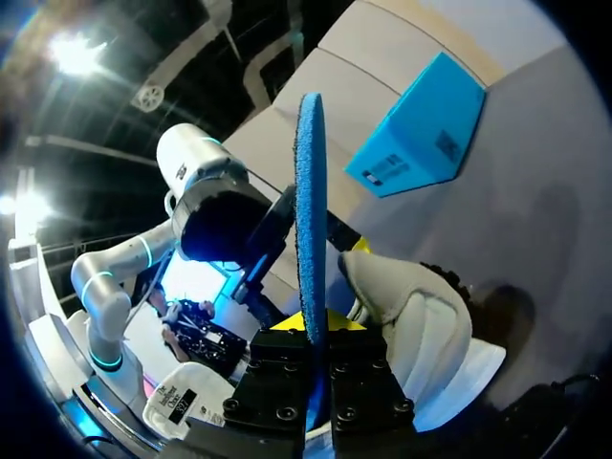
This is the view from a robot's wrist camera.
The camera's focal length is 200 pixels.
Q: distance between the spot at (x=351, y=113) and the spot at (x=223, y=93)?
(a) 44 centimeters
(b) 89 centimeters
(c) 179 centimeters
(d) 361 centimeters
Answer: d
depth from camera for the spot at (x=281, y=131)
(a) 164 centimeters
(b) 340 centimeters
(c) 79 centimeters
Answer: a
Estimate how far the spot at (x=292, y=92) lies from the spot at (x=276, y=235) in the physical scene.
(a) 66 centimeters
(b) 138 centimeters
(c) 201 centimeters
(d) 96 centimeters
Answer: c
